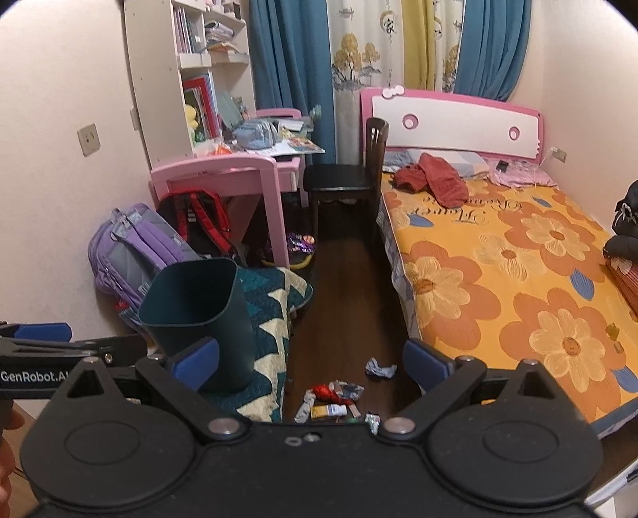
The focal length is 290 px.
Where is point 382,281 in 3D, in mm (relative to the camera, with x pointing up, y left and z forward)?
(-53, -372, 1574)

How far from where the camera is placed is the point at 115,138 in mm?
754

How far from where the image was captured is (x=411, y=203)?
141.0 centimetres

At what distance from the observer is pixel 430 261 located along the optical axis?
104.8 centimetres

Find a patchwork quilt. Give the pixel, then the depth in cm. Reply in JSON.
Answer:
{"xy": [275, 315], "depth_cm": 93.2}

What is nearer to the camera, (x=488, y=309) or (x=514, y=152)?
(x=488, y=309)

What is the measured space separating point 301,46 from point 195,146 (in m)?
1.188

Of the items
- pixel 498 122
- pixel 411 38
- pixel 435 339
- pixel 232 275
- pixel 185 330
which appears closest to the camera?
pixel 185 330

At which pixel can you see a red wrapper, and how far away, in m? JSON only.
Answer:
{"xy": [325, 391], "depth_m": 1.034}

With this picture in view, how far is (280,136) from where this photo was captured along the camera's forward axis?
1140mm

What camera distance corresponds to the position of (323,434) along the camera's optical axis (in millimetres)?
56

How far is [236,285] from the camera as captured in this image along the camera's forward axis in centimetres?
63.5

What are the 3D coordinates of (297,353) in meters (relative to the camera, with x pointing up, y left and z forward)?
(-0.353, 0.069, 1.258)

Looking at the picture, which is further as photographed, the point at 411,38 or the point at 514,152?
the point at 514,152

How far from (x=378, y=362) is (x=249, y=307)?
0.594 meters

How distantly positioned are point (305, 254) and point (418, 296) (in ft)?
1.773

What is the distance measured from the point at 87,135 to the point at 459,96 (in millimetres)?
2140

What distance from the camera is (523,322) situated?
77.4 centimetres

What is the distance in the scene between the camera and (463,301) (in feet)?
2.893
